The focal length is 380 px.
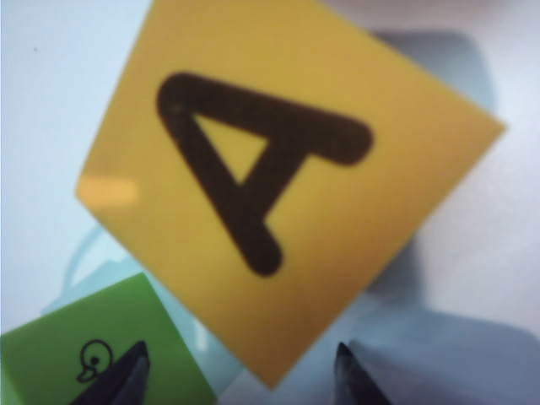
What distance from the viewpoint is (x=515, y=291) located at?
0.278ft

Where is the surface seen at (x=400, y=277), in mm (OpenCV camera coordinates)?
(30, 18, 95)

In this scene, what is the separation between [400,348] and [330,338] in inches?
0.72

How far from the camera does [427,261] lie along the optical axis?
3.60 inches

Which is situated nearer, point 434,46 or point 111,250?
point 434,46

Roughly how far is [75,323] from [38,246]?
0.203ft

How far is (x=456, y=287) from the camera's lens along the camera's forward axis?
0.09m

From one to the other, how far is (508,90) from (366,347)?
0.227 ft

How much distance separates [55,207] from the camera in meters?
0.14

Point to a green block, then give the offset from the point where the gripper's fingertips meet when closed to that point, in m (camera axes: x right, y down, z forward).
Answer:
[94, 346], offset (-0.040, 0.000, 0.008)

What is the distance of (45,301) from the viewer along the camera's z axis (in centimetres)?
15.1

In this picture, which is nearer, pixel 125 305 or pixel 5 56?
pixel 125 305

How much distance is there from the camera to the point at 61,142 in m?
0.13

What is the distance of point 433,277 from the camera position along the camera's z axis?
0.09 meters

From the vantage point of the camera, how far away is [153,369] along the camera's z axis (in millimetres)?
113

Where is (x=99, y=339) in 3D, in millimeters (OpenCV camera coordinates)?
(-48, 37, 105)

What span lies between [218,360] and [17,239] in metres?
0.10
